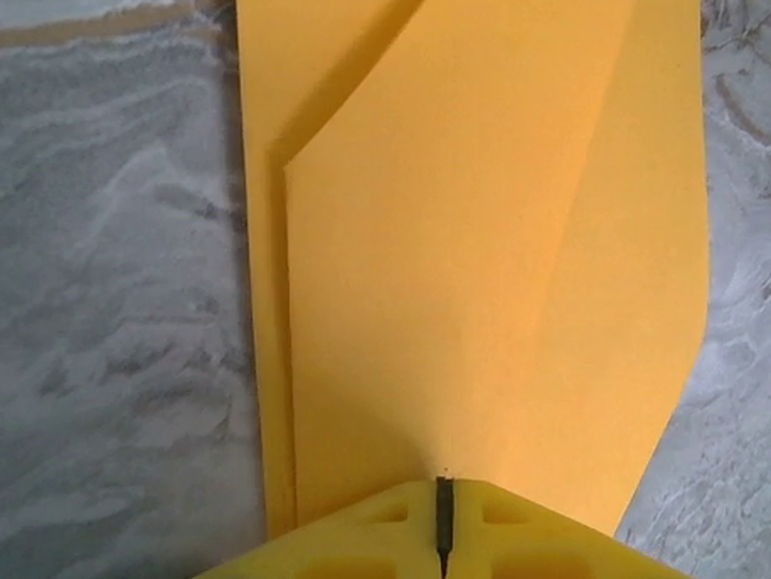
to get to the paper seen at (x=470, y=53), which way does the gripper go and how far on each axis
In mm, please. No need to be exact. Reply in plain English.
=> It's 4 millimeters right, 60 millimeters up and 28 millimeters forward.
